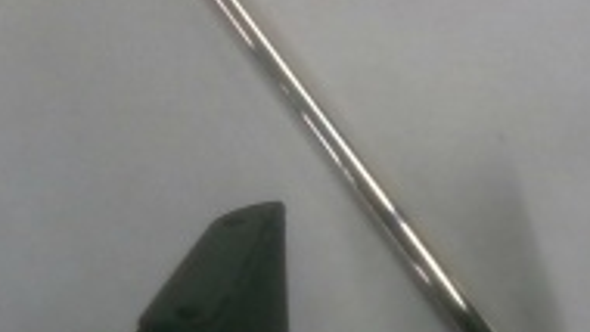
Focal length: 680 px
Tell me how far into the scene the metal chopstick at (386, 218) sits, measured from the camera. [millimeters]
133 millimeters

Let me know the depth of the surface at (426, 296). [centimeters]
13.1 centimeters

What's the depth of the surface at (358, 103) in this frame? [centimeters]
13.6 centimeters

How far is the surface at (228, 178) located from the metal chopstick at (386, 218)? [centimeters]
3.2 centimeters

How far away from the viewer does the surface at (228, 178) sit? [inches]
5.4 inches

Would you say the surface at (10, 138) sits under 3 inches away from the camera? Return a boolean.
False

